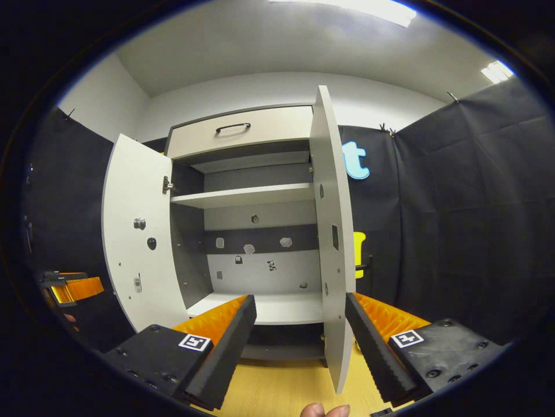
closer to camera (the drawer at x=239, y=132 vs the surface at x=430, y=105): drawer at x=239, y=132
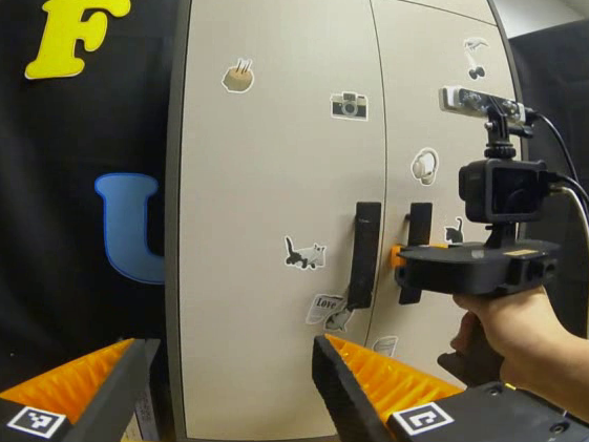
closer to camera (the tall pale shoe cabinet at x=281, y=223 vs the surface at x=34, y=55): tall pale shoe cabinet at x=281, y=223
